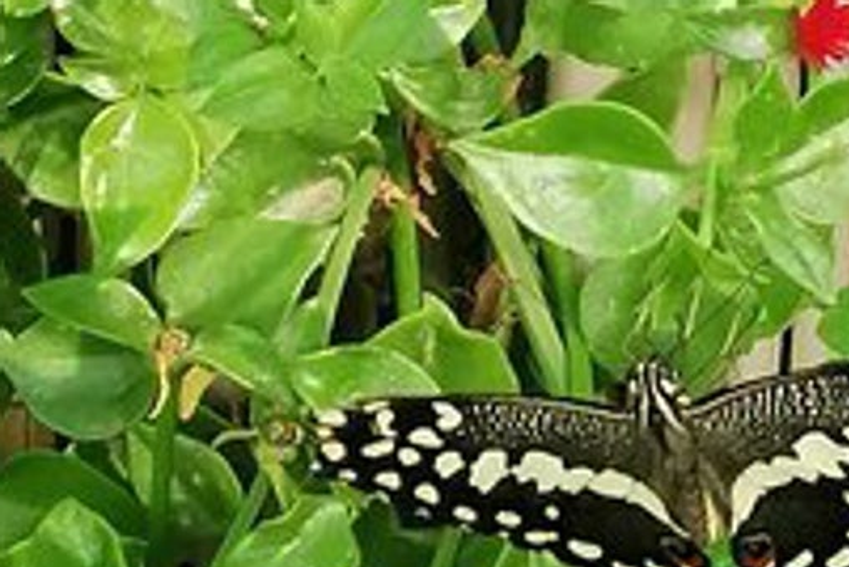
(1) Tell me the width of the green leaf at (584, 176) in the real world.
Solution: 0.018 m
